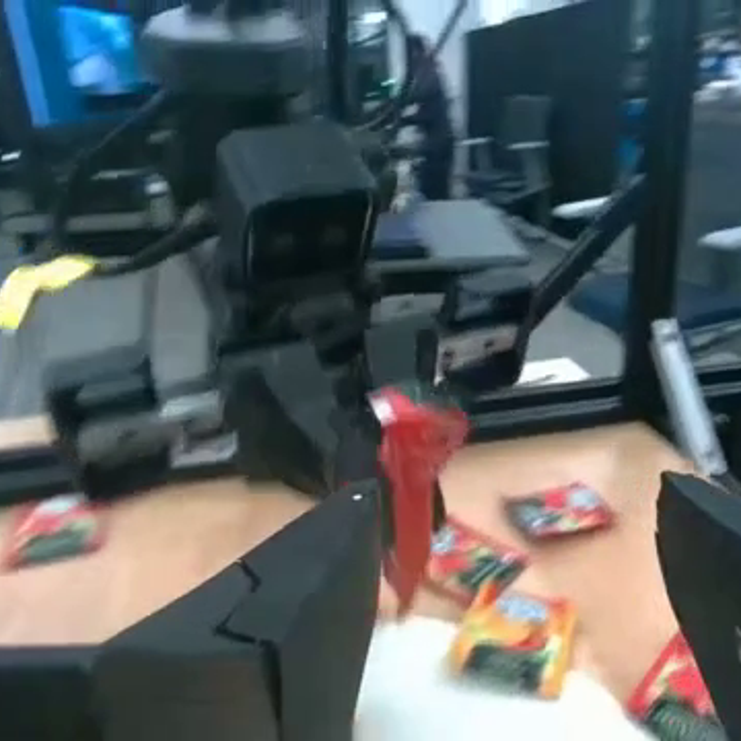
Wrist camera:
Q1. how much left or right till im lined up with the held sachet at column 408, row 484
I need it in inches. No need to be exact.
A1. left: 1 inch

Q2. Advance the TCP 2 inches along its approach direction: would it remain short of the held sachet at column 408, row 484?
A2. yes

